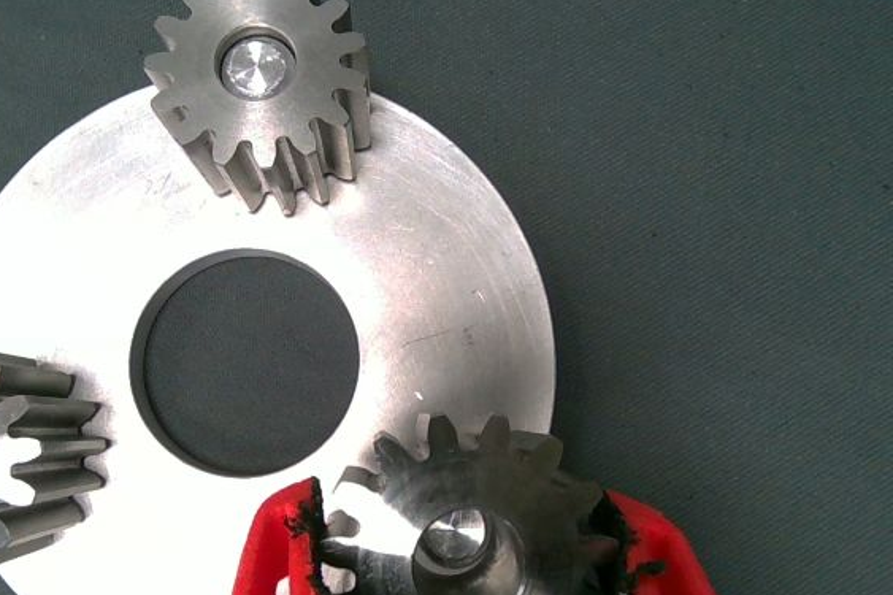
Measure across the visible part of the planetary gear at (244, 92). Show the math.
Physical span: about 3.8 cm
Edges: (159, 92), (368, 92)
Span in the image = 368 - 159 = 209 px
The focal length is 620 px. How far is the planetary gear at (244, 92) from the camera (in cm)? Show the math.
Distance = focal length * physical span / span in the image = 620 * 3.8 / 209 = 11.3 cm
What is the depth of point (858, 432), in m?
0.143
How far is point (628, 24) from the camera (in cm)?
15.3
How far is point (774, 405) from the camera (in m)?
0.143
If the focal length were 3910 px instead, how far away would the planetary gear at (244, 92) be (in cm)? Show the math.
Distance = focal length * physical span / span in the image = 3910 * 3.8 / 209 = 71.1 cm
